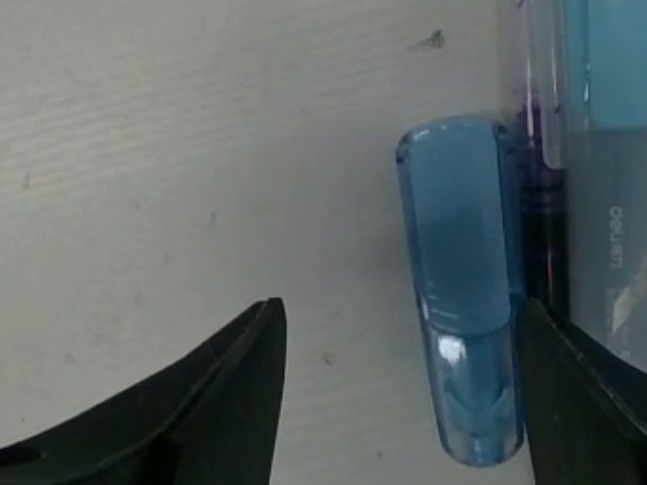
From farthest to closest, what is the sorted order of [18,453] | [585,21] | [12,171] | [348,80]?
[12,171]
[348,80]
[585,21]
[18,453]

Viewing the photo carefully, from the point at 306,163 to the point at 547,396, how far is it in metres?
0.088

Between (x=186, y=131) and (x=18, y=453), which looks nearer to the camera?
(x=18, y=453)

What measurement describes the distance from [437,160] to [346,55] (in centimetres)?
3.4

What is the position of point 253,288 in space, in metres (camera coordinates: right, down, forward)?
(-0.017, 0.011, 0.192)

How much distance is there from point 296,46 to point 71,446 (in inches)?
4.56

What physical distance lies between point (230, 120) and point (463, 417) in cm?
9.1

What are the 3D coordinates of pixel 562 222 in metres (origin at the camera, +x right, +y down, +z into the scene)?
(0.055, -0.004, 0.166)

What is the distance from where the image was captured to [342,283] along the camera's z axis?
0.187 meters

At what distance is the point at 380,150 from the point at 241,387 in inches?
3.34

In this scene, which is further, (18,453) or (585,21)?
(585,21)

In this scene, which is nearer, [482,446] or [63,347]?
[482,446]

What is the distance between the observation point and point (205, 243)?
191 millimetres

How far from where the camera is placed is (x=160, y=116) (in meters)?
0.184

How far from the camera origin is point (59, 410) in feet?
0.693

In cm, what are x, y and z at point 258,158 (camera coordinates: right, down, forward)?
(-1.5, -2.1, 18.3)

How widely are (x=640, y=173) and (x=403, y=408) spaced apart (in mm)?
84

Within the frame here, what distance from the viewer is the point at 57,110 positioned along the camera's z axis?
0.189 m

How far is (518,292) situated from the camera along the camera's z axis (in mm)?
171

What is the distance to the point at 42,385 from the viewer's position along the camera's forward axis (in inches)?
8.27

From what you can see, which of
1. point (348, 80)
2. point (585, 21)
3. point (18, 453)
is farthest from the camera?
point (348, 80)

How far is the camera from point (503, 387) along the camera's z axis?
0.176 meters

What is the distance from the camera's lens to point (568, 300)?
0.171 metres
